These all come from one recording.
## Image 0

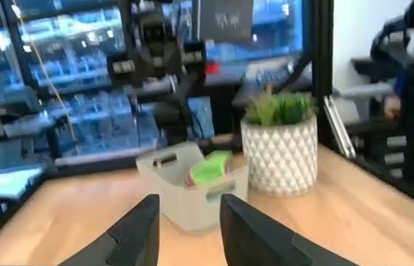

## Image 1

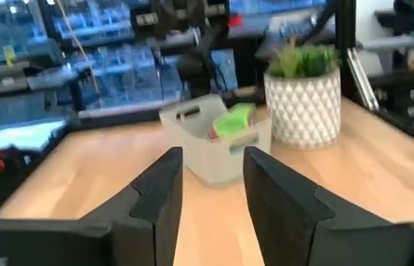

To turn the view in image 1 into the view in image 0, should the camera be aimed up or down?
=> up
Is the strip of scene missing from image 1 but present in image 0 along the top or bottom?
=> top
